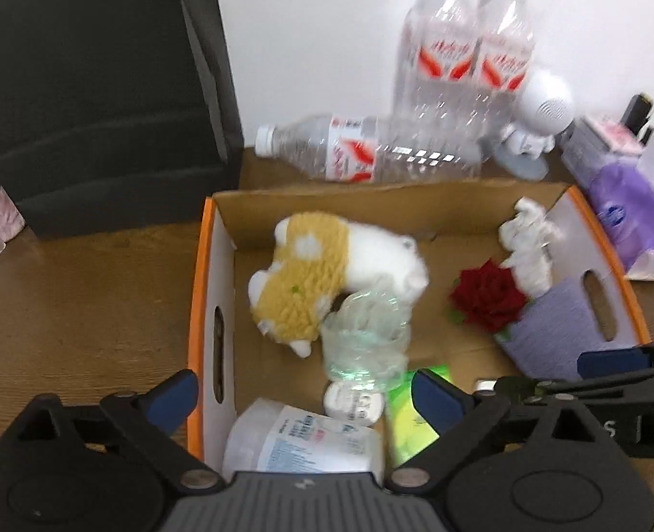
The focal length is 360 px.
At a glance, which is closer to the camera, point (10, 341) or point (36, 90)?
point (36, 90)

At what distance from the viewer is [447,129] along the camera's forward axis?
0.34 metres

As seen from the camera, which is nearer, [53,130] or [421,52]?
[53,130]

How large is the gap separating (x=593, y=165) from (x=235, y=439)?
0.49 meters

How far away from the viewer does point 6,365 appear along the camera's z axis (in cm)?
24.5

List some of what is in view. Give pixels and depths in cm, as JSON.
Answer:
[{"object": "orange-rimmed cardboard box", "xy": [196, 299], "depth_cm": 21.3}, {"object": "black bag", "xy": [81, 96], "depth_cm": 21.5}, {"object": "white labelled bottle", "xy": [302, 438], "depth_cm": 17.7}]

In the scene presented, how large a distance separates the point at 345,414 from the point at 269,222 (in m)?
0.16

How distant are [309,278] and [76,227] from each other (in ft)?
0.91

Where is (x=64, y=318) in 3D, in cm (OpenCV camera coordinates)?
(-25.3, 4.7, 27.8)

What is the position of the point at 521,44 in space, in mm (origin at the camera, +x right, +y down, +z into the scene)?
(198, -224, 273)

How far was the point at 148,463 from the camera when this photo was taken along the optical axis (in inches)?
2.33

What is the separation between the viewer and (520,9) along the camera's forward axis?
9.82 inches

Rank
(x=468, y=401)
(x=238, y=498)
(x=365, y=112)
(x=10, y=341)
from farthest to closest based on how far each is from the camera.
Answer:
(x=365, y=112), (x=10, y=341), (x=468, y=401), (x=238, y=498)

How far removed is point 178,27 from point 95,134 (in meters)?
0.12

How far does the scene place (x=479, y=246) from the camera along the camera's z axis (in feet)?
1.08

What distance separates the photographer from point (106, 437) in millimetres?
74

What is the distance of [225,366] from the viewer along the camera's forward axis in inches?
9.43

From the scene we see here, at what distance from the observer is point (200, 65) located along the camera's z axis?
0.726 feet
